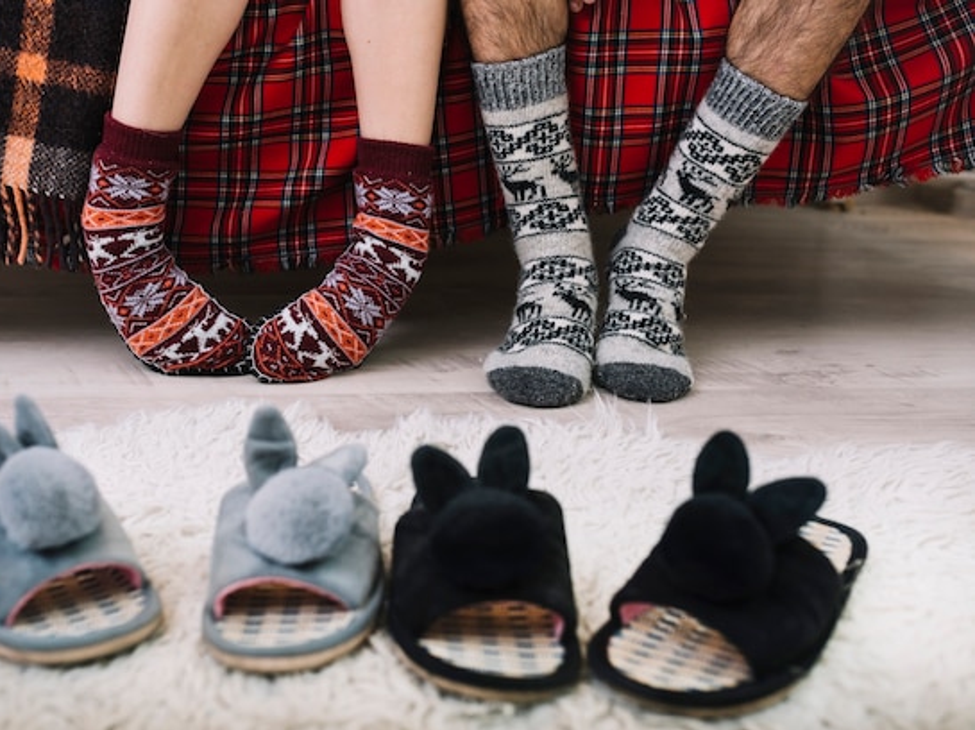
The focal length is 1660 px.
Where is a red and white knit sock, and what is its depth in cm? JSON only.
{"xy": [149, 263], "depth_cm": 146.8}
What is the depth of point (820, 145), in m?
1.565
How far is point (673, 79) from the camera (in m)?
1.504
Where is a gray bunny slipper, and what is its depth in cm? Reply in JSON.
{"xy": [294, 557], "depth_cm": 102.9}
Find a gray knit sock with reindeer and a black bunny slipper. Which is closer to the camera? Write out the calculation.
Gray knit sock with reindeer: at (541, 233), depth ~ 152.9 cm
Black bunny slipper: at (730, 593), depth ~ 100.0 cm
Compare the depths: 100.0 < 152.9
Closer to the camera: black bunny slipper
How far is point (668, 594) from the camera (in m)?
1.018
